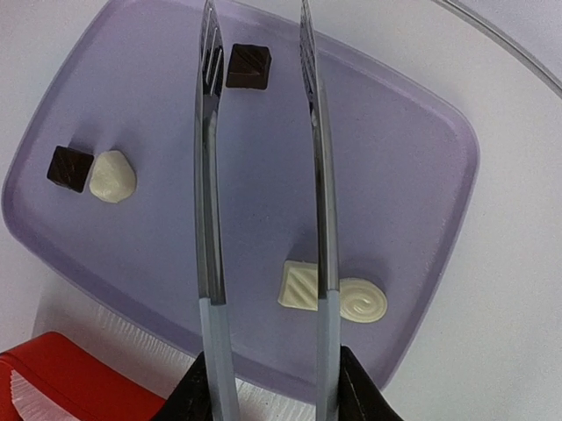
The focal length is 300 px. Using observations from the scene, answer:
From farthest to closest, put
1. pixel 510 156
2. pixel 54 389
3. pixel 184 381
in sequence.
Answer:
pixel 510 156 → pixel 54 389 → pixel 184 381

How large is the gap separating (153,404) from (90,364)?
51 mm

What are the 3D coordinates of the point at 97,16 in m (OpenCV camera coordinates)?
(-0.148, -0.163, 0.186)

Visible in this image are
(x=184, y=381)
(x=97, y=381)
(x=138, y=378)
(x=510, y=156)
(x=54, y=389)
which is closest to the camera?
(x=184, y=381)

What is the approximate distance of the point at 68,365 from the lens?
0.145 metres

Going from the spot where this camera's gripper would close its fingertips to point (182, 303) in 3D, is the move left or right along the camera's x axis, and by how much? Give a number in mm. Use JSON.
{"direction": "left", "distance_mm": 56}

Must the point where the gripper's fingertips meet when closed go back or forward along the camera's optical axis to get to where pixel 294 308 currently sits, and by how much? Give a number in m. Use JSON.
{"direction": "forward", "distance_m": 0.084}

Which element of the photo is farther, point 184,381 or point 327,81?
point 327,81

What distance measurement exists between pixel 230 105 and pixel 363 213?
4.24 inches

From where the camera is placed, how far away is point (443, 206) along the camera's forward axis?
0.603 feet

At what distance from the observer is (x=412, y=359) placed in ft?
0.588

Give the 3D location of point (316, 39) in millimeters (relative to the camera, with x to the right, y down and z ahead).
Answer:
(29, -118, 183)

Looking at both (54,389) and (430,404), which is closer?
(54,389)

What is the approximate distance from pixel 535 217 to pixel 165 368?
31.1cm

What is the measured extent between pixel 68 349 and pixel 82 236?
82 mm

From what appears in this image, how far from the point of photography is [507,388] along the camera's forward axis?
0.180m

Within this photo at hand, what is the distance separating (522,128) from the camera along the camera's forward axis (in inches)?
7.68

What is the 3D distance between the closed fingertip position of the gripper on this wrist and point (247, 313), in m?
0.085

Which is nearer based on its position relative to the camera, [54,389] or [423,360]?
[54,389]

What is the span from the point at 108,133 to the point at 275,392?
20.3 cm

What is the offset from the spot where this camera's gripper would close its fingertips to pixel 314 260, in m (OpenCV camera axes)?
(0.025, -0.022, 0.086)

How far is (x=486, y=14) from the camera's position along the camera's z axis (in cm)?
21.4

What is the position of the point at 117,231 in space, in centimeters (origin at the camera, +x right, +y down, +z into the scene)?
(-10.1, 1.4, 17.6)

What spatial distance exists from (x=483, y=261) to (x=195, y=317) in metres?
0.206

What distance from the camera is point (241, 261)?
178mm

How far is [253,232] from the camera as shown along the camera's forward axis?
0.587 feet

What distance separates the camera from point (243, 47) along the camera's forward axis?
0.170 meters
